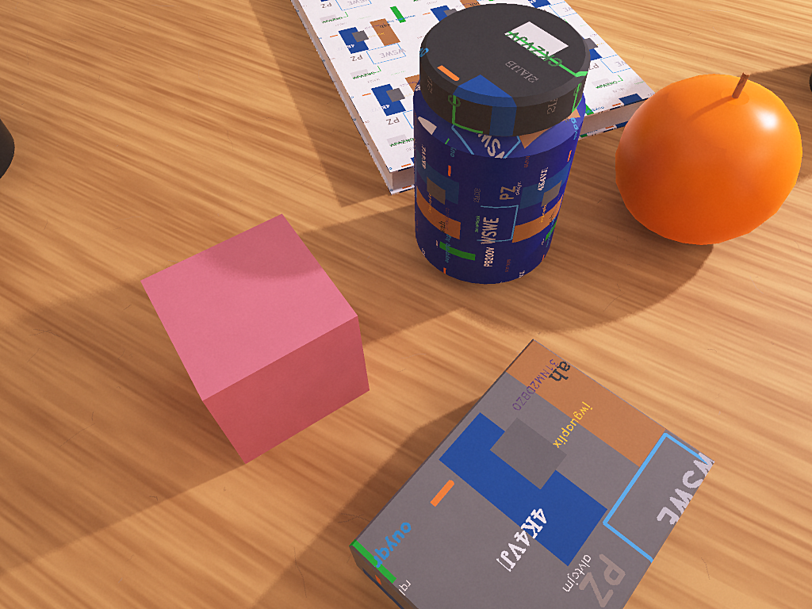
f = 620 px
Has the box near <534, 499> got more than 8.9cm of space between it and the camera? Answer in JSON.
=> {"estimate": true}
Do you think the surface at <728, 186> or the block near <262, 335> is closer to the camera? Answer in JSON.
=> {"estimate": "block near <262, 335>"}
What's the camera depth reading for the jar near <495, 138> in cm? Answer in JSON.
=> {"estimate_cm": 19.8}
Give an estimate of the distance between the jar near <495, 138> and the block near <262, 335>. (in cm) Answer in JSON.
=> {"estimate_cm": 9.7}
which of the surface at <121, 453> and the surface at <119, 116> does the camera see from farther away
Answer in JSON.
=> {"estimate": "surface at <119, 116>"}
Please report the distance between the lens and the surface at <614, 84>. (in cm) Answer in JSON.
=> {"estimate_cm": 31.4}
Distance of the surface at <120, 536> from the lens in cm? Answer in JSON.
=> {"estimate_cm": 20.8}
